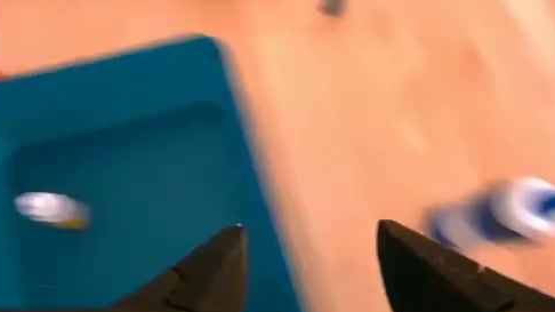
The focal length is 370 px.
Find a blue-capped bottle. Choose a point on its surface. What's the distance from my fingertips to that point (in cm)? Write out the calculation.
Where the fingertips would meet: pixel (313, 233), depth ≈ 10.9 cm
Blue-capped bottle: pixel (523, 213), depth ≈ 18.6 cm
Ahead = object depth − fingertip depth = 18.6 − 10.9 = 7.7 cm
Right of the fingertips ≈ 11.4 cm
Down from the fingertips ≈ 0.3 cm
Total distance = √(ahead² + right² + down²) = √(7.7² + 11.4² + 0.3²) = 13.8 cm
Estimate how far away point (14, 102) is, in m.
0.229
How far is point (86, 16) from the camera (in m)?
0.308
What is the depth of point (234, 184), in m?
0.277
